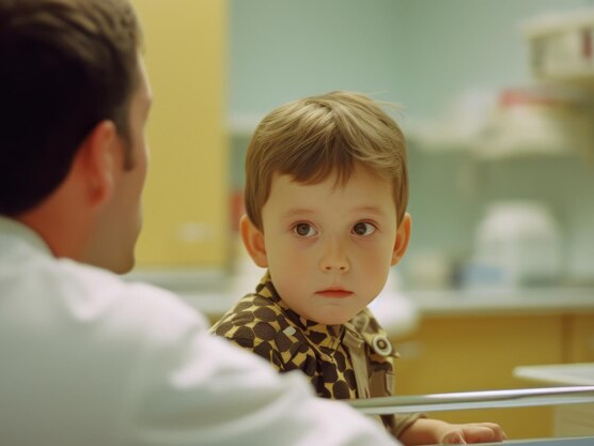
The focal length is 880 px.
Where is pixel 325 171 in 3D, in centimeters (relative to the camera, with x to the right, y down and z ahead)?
(2, -4, 65)

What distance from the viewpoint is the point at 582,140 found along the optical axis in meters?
2.32

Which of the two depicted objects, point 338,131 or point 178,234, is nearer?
point 338,131

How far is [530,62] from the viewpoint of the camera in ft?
7.65

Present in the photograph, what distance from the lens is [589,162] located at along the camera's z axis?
2334 mm

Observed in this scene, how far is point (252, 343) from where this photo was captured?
644mm

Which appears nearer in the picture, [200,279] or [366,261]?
[366,261]

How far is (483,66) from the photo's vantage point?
8.73ft

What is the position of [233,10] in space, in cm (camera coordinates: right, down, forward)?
(-18, -62, 255)

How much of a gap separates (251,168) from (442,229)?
6.82ft

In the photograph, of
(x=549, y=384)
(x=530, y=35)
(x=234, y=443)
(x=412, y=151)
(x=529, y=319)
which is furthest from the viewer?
(x=412, y=151)

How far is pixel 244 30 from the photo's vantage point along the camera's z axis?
2.56 meters

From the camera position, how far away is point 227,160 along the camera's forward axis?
2.38m

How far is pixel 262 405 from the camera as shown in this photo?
1.41ft

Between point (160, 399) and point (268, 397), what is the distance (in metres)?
0.06

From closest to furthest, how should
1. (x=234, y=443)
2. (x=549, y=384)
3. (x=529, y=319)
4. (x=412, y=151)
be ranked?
1. (x=234, y=443)
2. (x=549, y=384)
3. (x=529, y=319)
4. (x=412, y=151)

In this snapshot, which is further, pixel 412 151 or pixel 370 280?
pixel 412 151

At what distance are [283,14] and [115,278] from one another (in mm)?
2242

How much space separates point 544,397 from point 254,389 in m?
0.21

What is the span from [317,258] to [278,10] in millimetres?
2048

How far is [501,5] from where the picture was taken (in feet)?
8.47

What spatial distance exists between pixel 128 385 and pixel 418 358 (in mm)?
664

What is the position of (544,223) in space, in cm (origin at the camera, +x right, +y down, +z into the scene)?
(67, 0, 237)
